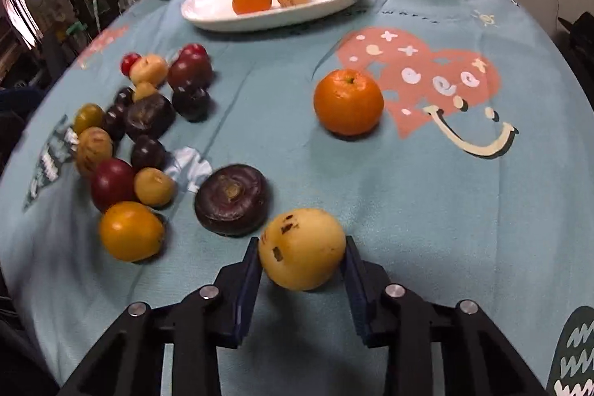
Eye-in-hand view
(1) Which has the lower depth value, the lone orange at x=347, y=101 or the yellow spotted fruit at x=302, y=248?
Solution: the yellow spotted fruit
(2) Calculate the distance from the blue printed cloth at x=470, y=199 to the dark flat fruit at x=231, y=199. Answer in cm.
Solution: 13.9 cm
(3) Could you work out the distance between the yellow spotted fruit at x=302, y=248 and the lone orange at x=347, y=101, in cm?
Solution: 8.8 cm
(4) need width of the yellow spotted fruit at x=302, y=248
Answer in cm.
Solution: 3.7 cm
